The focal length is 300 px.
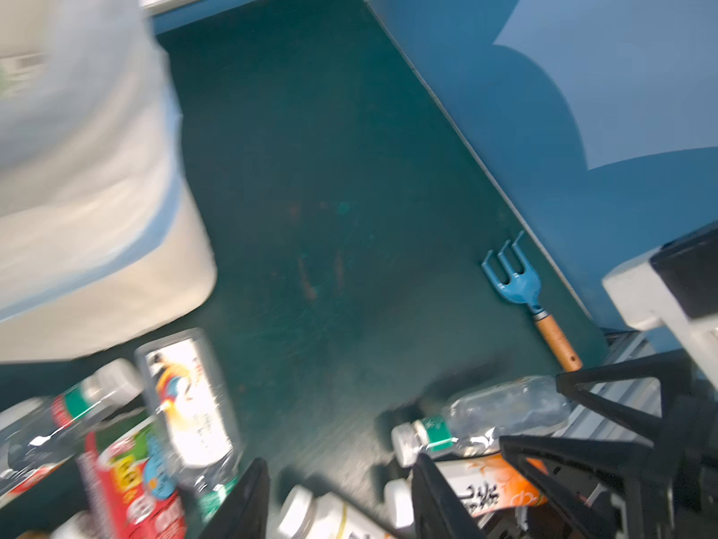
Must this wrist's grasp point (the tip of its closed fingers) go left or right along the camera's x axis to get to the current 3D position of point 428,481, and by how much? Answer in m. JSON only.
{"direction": "right", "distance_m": 0.025}

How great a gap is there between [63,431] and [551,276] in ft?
2.025

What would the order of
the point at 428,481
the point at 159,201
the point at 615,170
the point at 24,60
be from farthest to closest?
the point at 615,170
the point at 24,60
the point at 159,201
the point at 428,481

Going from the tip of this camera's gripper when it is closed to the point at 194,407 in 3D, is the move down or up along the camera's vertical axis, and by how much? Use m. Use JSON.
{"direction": "down", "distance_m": 0.065}

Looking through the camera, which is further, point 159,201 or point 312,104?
point 312,104

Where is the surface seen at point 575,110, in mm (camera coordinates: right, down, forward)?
(267, -183, 407)

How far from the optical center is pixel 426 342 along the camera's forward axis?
0.404m

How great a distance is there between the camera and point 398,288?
1.350ft

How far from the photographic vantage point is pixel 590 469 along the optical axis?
16.7cm

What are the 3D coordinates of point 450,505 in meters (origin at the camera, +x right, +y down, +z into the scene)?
(0.022, 0.052, 0.070)

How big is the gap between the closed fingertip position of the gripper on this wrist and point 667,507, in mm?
153

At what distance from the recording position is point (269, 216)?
1.269 ft

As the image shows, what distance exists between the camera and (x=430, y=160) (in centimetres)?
47.4

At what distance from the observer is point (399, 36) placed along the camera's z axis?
55.0 cm

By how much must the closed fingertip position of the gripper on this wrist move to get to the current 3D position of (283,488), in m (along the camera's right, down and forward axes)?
(-0.078, 0.172, 0.228)

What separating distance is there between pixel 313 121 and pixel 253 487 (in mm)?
441

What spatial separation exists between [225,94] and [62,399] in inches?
14.76

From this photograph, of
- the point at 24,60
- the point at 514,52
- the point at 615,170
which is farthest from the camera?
the point at 514,52

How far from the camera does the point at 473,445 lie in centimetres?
34.1

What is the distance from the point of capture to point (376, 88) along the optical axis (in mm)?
479

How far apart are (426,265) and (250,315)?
9.64 inches

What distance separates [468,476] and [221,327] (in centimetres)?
31.9

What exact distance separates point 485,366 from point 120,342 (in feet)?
1.443

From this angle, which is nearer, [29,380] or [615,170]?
[29,380]

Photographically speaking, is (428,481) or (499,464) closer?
(428,481)

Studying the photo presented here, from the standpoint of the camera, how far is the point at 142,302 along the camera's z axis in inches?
8.44

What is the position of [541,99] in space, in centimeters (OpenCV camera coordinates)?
(23.9, -20.8, 42.9)
